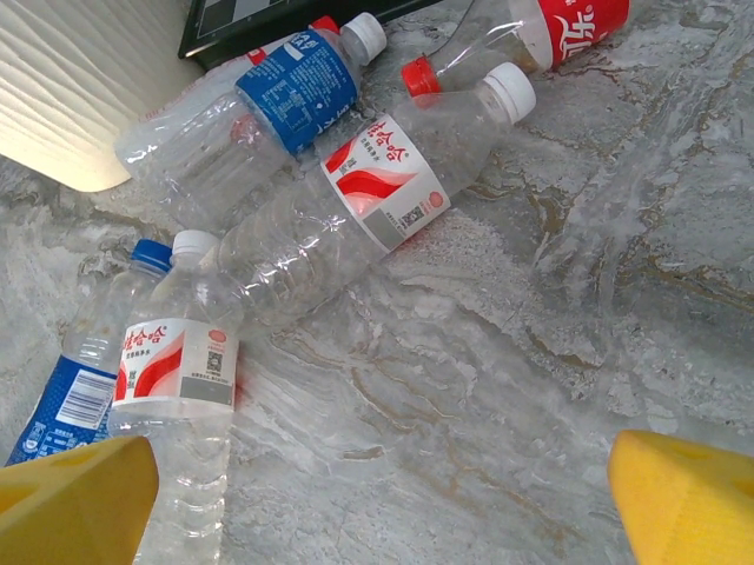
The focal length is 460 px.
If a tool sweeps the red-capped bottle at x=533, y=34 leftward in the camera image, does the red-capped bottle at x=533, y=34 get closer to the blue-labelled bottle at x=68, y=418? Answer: yes
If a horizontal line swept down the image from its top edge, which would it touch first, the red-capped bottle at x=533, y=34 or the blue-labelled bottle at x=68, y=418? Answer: the red-capped bottle
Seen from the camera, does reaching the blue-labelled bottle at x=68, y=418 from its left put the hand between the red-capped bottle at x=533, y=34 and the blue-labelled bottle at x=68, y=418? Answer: no
